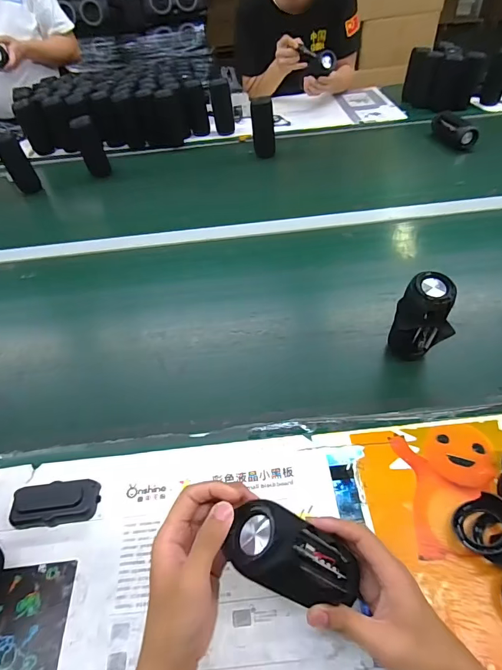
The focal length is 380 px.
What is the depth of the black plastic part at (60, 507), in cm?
49.1
